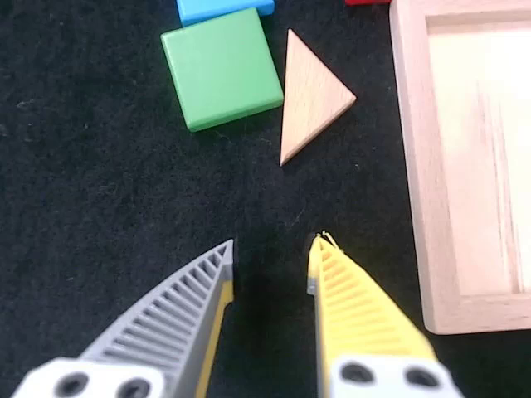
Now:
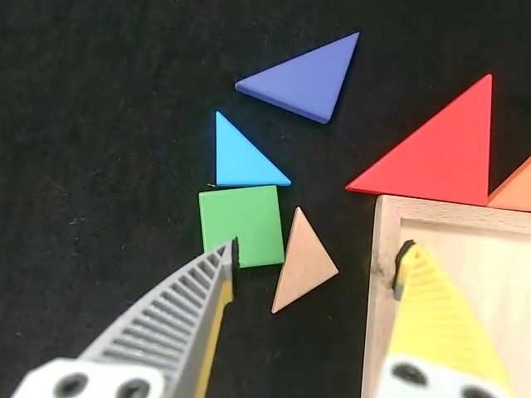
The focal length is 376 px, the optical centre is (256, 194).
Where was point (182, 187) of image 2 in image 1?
[142, 41]
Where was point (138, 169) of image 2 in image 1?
[87, 30]
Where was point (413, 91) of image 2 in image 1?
out of view
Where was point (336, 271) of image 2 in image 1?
[352, 97]
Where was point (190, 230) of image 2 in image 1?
[162, 89]
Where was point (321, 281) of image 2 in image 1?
[335, 113]
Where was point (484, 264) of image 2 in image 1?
out of view
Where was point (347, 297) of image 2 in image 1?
[374, 135]
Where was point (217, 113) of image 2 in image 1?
out of view
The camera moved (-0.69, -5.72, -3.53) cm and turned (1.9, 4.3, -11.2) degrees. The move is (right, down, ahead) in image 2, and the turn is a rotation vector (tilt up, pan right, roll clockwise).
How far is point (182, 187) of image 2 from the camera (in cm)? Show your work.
Match in image 1: (142, 41)
Lens distortion: small
With the camera's turn undone = (142, 41) rotated by (-1.9, -4.3, 11.2) degrees = (144, 30)
Disparity in y = 30 − 187 = -157 px
Pixels from centre = 30 − 194 = -164 px
Depth = (focal length × move down − pixels from centre × move ahead) ÷ disparity = (376 × (-5.72) − (-164) × (-3.53)) ÷ (-157) = (-2150.72 − 578.92) ÷ (-157) = -2729.64 ÷ (-157) = 17.4 cm
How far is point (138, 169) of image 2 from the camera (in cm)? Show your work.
Match in image 1: (87, 30)
Lens distortion: small
With the camera's turn undone = (87, 30) rotated by (-1.9, -4.3, 11.2) degrees = (90, 6)
Disparity in y = 6 − 169 = -163 px
Pixels from centre = 6 − 194 = -188 px
Depth = (focal length × move down − pixels from centre × move ahead) ÷ disparity = (376 × (-5.72) − (-188) × (-3.53)) ÷ (-163) = (-2150.72 − 663.64) ÷ (-163) = -2814.36 ÷ (-163) = 17.3 cm
